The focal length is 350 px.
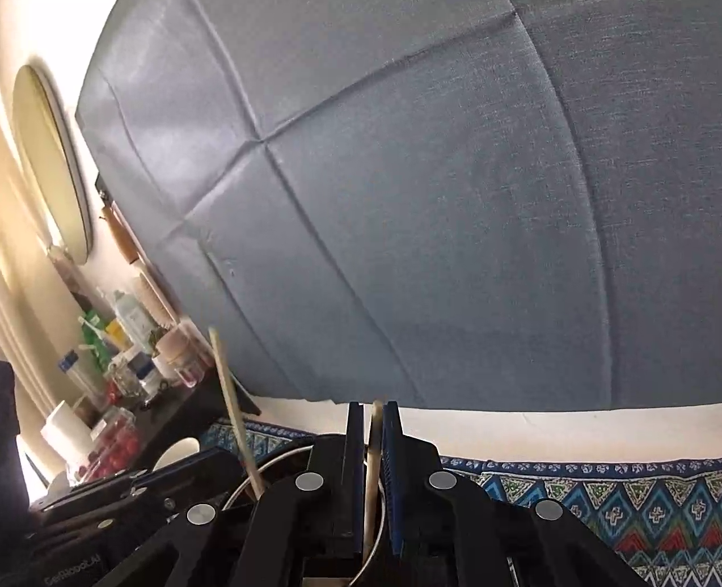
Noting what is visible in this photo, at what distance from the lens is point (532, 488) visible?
8.85 inches

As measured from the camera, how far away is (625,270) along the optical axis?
17.0 cm

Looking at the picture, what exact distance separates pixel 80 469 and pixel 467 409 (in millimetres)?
582

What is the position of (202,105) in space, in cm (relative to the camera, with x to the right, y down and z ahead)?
(-14.3, -17.6, 26.1)

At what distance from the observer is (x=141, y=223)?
0.446 metres

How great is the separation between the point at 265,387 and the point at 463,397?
33.9cm

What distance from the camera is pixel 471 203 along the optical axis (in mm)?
205

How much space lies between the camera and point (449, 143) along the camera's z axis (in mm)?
189

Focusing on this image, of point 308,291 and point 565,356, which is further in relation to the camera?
point 308,291

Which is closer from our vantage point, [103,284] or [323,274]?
[323,274]

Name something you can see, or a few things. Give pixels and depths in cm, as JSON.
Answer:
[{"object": "dark shelf", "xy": [185, 417], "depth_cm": 51.7}]

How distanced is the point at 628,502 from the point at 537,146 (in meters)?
0.256

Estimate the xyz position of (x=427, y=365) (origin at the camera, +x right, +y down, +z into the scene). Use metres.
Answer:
(0.062, 0.066, 0.315)

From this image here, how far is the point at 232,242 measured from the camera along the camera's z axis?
35.0 centimetres

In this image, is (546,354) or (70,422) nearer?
(546,354)

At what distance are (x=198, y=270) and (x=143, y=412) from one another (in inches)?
14.31

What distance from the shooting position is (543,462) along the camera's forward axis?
0.241 m

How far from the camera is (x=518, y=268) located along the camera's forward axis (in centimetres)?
21.2
